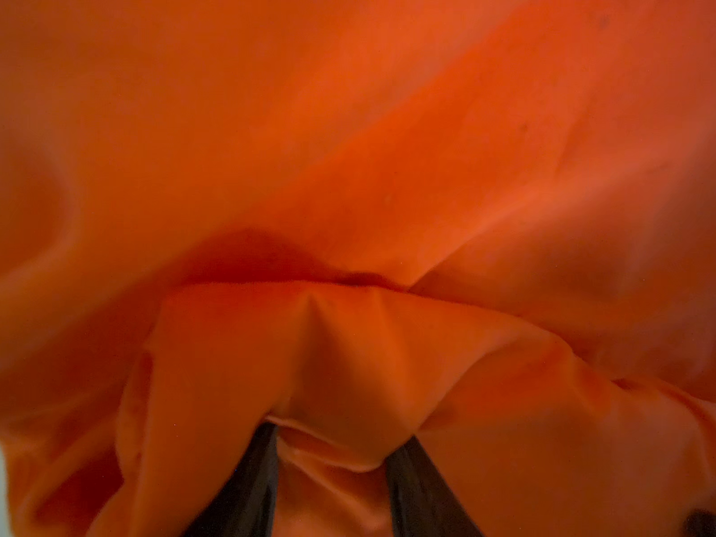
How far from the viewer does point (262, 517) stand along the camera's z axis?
0.260 ft

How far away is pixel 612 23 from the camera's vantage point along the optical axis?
0.215 feet

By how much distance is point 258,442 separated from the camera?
7.7 centimetres

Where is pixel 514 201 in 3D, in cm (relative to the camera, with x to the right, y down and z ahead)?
(3.6, -1.5, 7.4)

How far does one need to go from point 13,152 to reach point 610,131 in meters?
0.128

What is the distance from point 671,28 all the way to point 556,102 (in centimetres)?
2.6

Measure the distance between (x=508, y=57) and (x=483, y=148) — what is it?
1.7 cm

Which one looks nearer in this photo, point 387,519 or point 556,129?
point 556,129

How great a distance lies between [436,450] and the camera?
10.2 centimetres

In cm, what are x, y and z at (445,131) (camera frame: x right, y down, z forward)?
(1.9, -2.8, 6.8)

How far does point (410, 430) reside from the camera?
82mm

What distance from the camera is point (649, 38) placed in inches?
2.67

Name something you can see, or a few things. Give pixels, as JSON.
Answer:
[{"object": "orange shorts", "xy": [328, 186]}]

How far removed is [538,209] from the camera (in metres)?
0.077

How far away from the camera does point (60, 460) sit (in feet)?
0.245

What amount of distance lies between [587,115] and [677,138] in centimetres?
2.4

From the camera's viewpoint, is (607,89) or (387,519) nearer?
(607,89)
